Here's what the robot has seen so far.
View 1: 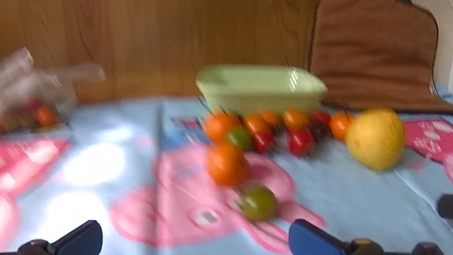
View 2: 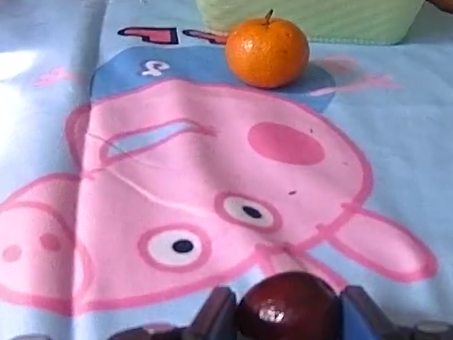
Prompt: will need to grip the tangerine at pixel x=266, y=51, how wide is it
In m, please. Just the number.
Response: 0.041

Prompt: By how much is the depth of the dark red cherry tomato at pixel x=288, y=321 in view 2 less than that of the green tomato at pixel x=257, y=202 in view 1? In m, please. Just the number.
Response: 0.073

